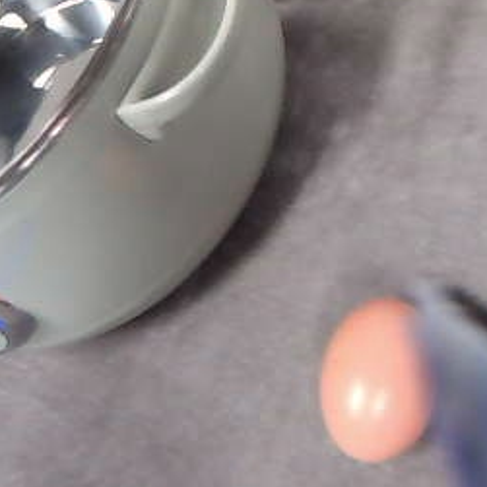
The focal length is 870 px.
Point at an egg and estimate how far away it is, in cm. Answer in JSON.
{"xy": [379, 377], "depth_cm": 31.3}
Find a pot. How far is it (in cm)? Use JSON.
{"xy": [187, 130], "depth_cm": 34.4}
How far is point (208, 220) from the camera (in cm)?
37.5
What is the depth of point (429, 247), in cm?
36.0
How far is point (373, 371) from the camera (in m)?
0.315
